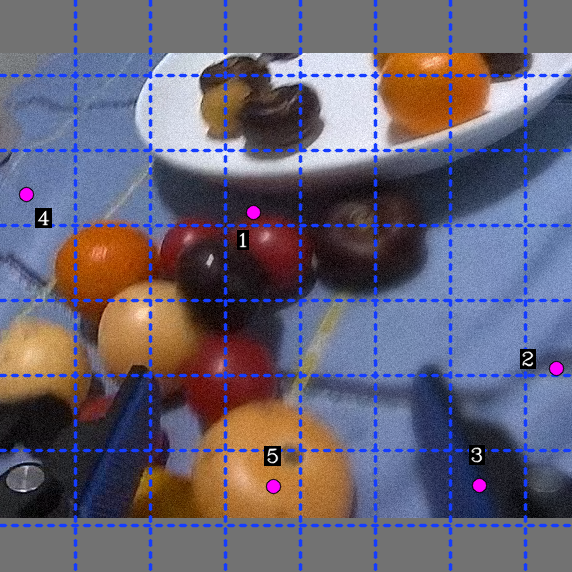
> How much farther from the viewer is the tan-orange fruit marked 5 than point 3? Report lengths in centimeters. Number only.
4.4
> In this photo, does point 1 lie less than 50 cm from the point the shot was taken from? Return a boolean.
true
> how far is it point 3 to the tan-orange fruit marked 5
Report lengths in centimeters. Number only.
5.8
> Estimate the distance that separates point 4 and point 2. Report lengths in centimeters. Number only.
34.8
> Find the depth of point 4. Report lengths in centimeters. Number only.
34.4
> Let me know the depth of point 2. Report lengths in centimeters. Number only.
13.4
